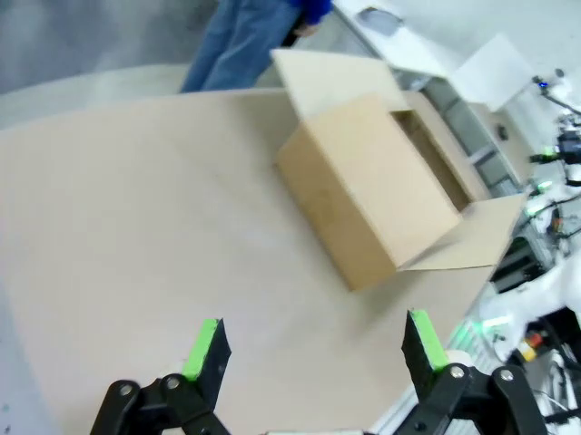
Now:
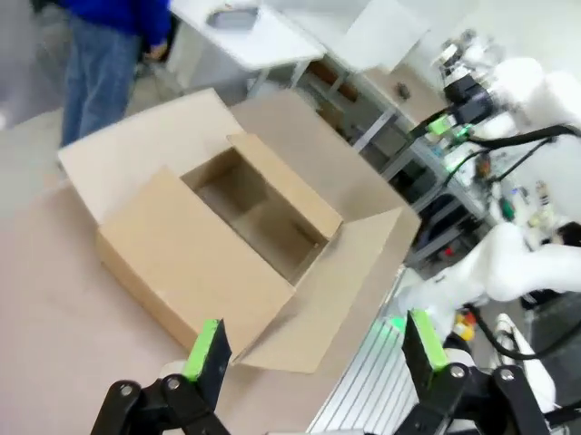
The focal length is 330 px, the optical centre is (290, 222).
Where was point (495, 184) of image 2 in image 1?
[561, 240]
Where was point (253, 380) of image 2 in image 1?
[384, 311]
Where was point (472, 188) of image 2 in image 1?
[544, 237]
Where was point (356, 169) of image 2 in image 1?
[470, 176]
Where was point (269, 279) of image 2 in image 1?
[443, 205]
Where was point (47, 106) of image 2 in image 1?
[169, 55]
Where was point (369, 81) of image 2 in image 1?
[473, 113]
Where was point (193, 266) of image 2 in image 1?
[386, 176]
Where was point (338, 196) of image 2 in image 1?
hidden
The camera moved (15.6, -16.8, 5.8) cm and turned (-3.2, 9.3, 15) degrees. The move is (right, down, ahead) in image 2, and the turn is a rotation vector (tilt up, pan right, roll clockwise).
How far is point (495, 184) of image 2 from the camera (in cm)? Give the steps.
Same point in image 1: (561, 240)
Lens distortion: too large to triangulate
Depth ≈ 188.8 cm
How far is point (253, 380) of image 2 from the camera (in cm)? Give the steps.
Same point in image 1: (384, 311)
Lens distortion: too large to triangulate
Depth ≈ 48.3 cm
